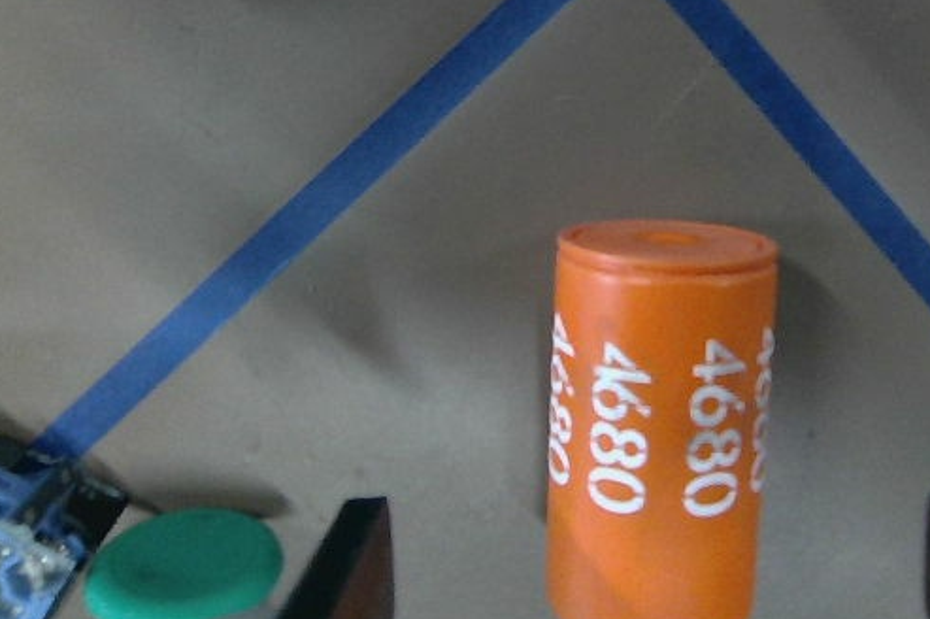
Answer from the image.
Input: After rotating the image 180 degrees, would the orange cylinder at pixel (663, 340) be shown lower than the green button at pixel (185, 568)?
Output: yes
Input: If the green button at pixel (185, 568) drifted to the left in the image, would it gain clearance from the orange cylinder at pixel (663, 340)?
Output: yes
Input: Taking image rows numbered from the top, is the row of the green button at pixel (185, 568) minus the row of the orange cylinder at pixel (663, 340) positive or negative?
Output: positive
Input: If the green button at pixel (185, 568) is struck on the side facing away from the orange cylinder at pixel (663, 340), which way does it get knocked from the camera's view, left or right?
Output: right
